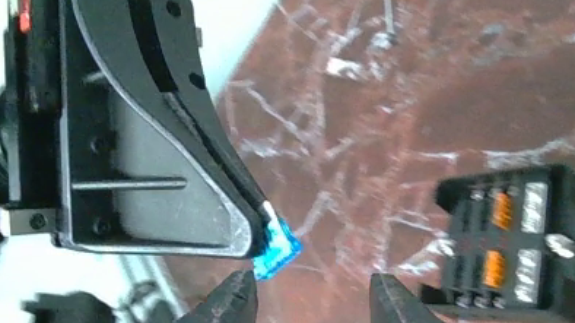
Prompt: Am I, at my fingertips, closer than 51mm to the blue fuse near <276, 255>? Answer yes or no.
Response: Yes

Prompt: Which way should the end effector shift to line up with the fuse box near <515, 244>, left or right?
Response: I'd say right.

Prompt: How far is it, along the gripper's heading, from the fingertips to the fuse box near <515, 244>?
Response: Something like 4.3in.

